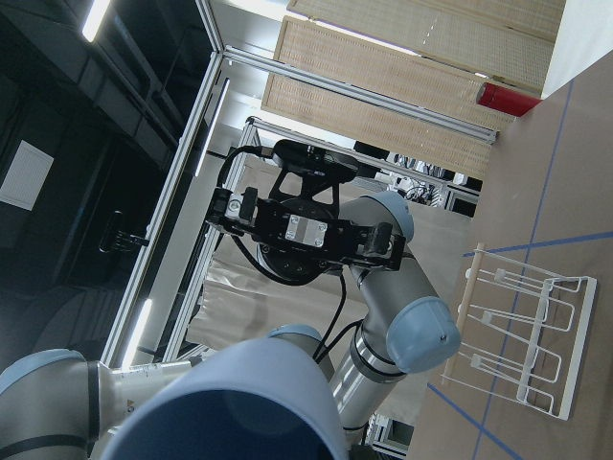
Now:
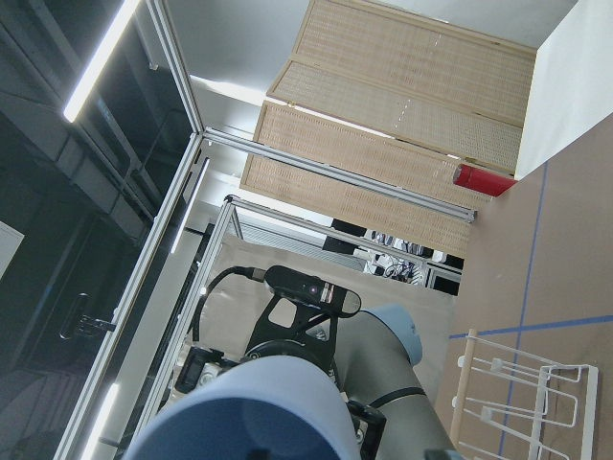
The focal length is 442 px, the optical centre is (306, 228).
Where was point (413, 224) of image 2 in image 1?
[434, 146]
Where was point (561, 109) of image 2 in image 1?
[596, 22]
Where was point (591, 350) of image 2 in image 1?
[593, 263]
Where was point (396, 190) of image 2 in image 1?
[418, 110]
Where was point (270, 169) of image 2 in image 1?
[291, 89]
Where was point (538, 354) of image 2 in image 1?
[545, 268]
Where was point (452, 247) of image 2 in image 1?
[472, 169]
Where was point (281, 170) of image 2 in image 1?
[302, 90]
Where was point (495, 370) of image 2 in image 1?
[499, 280]
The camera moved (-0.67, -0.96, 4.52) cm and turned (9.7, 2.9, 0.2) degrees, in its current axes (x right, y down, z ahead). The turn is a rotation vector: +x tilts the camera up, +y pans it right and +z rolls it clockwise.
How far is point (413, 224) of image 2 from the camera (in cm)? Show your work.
Match in image 1: (434, 146)
Lens distortion: small
With the camera's turn undone = (434, 146) rotated by (-9.7, -2.9, -0.2) degrees = (408, 222)
Disparity in x = 408 - 413 = -5 px, too small to triangulate
Estimated depth ≈ 187.1 cm
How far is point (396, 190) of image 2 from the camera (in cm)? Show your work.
Match in image 1: (418, 110)
Lens distortion: small
With the camera's turn undone = (418, 110) rotated by (-9.7, -2.9, -0.2) degrees = (391, 188)
Disparity in x = 391 - 396 = -5 px, too small to triangulate
Estimated depth ≈ 136.8 cm
